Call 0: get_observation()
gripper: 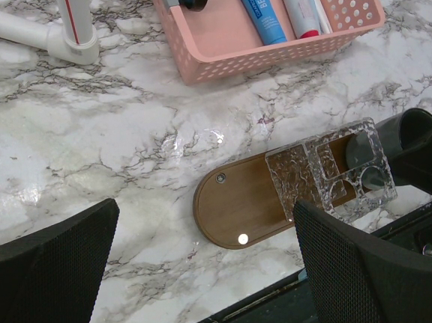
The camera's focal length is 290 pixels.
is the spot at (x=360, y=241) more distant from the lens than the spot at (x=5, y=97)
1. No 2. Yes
1
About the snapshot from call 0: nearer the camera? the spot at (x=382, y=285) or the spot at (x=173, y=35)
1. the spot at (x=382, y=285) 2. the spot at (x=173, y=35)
1
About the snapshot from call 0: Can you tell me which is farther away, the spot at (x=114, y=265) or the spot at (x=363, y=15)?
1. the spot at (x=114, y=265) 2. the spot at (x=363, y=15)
2
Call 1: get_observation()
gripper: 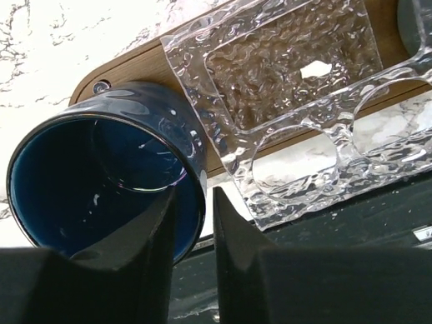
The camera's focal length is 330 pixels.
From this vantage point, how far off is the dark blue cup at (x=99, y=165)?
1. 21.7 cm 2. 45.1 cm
1
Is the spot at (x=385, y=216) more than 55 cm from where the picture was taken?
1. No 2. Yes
1
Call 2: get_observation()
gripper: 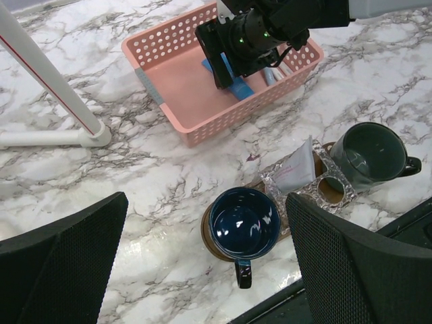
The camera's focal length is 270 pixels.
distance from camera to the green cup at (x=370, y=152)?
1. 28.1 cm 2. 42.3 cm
2
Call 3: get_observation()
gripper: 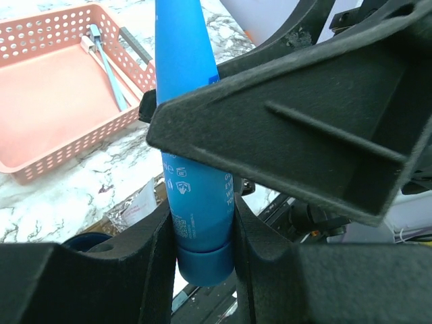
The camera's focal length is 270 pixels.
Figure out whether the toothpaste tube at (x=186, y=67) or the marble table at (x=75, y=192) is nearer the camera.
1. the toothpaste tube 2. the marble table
1
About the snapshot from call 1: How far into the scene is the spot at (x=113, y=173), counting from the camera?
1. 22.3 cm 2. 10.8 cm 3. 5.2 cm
1
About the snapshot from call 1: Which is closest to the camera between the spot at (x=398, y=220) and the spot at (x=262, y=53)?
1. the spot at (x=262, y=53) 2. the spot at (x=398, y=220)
1
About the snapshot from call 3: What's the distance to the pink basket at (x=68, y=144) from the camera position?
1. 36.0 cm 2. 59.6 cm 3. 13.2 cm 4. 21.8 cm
1
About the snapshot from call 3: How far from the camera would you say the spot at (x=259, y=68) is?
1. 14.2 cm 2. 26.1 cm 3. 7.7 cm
3
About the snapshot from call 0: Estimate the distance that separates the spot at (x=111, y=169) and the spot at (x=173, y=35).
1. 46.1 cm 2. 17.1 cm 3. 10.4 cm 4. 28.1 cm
2
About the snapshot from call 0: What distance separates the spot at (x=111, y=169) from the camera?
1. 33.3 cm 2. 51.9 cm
1
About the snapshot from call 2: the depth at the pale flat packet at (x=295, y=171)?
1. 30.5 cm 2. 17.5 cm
1
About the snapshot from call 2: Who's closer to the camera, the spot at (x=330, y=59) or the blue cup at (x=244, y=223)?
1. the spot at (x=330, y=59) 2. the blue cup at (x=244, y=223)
2
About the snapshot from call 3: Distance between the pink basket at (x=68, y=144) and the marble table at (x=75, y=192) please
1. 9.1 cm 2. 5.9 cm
1
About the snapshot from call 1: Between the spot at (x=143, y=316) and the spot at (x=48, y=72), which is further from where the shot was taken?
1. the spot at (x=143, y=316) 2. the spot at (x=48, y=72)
2
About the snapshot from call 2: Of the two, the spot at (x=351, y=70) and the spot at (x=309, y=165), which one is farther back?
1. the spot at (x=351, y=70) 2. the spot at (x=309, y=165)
1
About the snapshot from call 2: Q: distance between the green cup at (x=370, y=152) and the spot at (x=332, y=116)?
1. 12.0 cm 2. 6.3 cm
1
